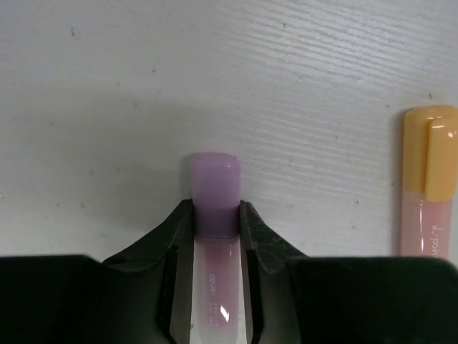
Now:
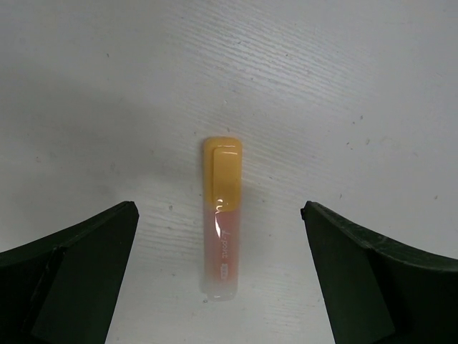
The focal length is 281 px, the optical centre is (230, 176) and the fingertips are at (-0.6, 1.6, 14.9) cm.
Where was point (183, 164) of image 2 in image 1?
[372, 147]
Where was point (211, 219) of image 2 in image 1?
[415, 213]
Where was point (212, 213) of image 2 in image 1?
[417, 205]
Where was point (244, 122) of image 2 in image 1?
[451, 86]
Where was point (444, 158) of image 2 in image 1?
out of view
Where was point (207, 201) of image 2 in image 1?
[412, 190]
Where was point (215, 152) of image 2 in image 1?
[431, 126]
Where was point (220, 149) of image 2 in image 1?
[435, 122]
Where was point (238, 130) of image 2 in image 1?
[444, 96]
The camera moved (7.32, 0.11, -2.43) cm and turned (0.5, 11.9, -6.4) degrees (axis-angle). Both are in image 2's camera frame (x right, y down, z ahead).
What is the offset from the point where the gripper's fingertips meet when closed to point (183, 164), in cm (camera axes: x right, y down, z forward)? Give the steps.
Match in image 1: (372, 147)
Lens distortion: small
Corrected for the turn = (372, 147) rotated by (-0.5, -11.9, 6.4) degrees = (307, 163)
Parallax in x = 307 - 183 = 124 px
Pixels from centre = 307 - 230 = 77 px
Depth = (focal length * move right - pixels from centre * move ahead) / parallax = (281 * 7.32 - 77 * (-2.43)) / 124 = (2056.92 - (-187.11)) / 124 = 2244.03 / 124 = 18.1 cm
Right of the camera = (x - centre x) * depth / focal length = (183 - 230) * 18.1 / 281 = -3.0 cm
Down from the camera = (y - centre y) * depth / focal length = (164 - 176) * 18.1 / 281 = -0.8 cm
Offset = (right, down, depth) - fingertips = (-3.0, -0.8, 18.1) - (-0.6, 1.6, 14.9) = (-2.4, -2.4, 3.2) cm
Would the fingertips close on that exact spot? no
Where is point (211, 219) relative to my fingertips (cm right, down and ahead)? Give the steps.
Match in image 1: (415, 213)
Lens distortion: small
Corrected for the turn = (415, 213) rotated by (-0.5, -11.9, 6.4) degrees = (336, 227)
Parallax in x = 336 - 211 = 125 px
Pixels from centre = 336 - 230 = 106 px
Depth = (focal length * move right - pixels from centre * move ahead) / parallax = (281 * 7.32 - 106 * (-2.43)) / 125 = (2056.92 - (-257.58)) / 125 = 2314.5 / 125 = 18.5 cm
Right of the camera = (x - centre x) * depth / focal length = (211 - 230) * 18.5 / 281 = -1.3 cm
Down from the camera = (y - centre y) * depth / focal length = (219 - 176) * 18.5 / 281 = 2.8 cm
Offset = (right, down, depth) - fingertips = (-1.3, 2.8, 18.5) - (-0.6, 1.6, 14.9) = (-0.7, 1.2, 3.6) cm
Would the fingertips close on that exact spot? no
